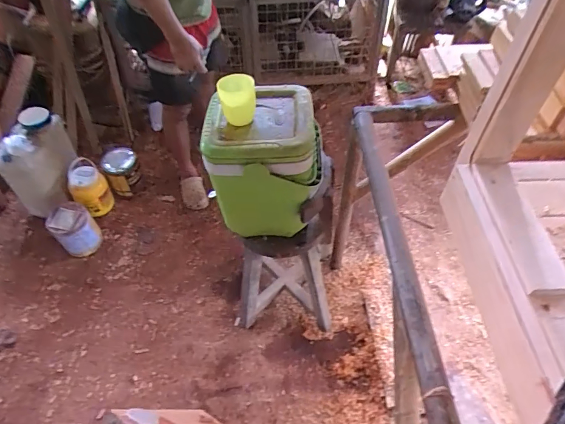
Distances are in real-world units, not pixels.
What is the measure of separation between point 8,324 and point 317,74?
203.5cm

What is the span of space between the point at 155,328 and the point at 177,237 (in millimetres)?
449

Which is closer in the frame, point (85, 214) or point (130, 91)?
point (85, 214)

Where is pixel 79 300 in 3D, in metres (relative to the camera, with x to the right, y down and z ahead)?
(-0.853, 0.372, 1.614)

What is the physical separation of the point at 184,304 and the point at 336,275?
65.0cm

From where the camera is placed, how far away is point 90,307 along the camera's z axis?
1.60 m

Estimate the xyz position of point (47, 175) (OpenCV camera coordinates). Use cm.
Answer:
(-98.5, -15.1, 160.5)

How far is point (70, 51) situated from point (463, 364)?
2.20m

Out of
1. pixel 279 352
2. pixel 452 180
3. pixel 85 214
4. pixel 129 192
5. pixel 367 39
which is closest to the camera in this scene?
pixel 452 180

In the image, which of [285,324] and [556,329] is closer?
[556,329]

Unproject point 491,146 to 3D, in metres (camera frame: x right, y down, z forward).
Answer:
(0.335, -0.105, 0.614)

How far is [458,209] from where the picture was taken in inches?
26.24

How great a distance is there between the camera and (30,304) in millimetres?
1603

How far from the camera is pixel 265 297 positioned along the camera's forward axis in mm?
1481

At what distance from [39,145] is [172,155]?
0.62 m

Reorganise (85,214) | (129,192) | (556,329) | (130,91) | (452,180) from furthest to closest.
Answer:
(130,91) > (129,192) > (85,214) > (452,180) > (556,329)

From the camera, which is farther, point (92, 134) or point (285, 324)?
point (92, 134)

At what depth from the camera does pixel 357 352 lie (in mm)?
1420

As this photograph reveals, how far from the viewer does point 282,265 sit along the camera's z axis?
1683mm

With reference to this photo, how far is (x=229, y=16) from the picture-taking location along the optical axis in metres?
1.76

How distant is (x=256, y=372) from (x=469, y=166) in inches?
42.31

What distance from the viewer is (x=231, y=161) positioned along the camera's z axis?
880mm

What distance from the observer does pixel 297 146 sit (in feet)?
2.81
